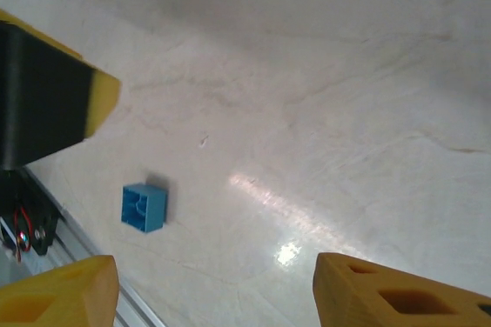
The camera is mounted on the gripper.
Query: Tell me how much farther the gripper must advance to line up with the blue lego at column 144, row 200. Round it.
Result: To be level with the blue lego at column 144, row 200, the gripper must still advance 0.16 metres.
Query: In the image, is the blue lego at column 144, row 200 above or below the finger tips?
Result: The blue lego at column 144, row 200 appears above the finger tips in the image.
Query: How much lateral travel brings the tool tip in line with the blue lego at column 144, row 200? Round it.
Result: To line the gripper up with the blue lego at column 144, row 200, it needs to move 0.05 metres to the left.
